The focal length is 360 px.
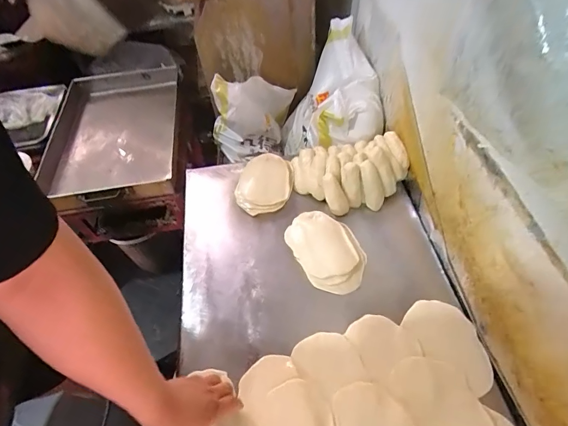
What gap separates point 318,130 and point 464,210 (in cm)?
50.4

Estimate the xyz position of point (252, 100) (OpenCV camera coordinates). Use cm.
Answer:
(-10.9, -38.4, 123.0)

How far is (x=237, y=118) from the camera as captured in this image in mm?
1222

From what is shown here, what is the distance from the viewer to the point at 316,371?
68.8 cm

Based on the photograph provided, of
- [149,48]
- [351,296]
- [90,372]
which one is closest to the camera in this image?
[90,372]

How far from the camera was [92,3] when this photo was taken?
140.9 centimetres

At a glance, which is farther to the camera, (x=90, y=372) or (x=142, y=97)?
(x=142, y=97)

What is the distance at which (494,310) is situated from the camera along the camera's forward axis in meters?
0.679

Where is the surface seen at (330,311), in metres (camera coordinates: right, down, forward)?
(0.102, 0.217, 0.790)

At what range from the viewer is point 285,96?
129.5 centimetres

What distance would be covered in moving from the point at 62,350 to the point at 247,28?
1.007 metres

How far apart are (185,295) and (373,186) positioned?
55.0 cm

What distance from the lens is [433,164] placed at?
2.758 feet

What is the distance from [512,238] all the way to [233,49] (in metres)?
0.994

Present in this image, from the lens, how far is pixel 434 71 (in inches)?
36.44

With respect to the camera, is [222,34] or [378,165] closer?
[378,165]

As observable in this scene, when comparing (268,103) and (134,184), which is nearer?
(134,184)

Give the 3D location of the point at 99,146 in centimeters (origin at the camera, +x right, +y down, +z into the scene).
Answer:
(-62.1, -22.5, 121.5)

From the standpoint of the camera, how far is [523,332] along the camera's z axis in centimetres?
59.4

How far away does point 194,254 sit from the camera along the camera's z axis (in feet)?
2.955

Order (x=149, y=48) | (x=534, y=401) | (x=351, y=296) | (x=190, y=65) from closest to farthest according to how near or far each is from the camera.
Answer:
(x=534, y=401), (x=351, y=296), (x=149, y=48), (x=190, y=65)

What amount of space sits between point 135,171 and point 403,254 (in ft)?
2.743

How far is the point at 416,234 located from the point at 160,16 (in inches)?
65.78
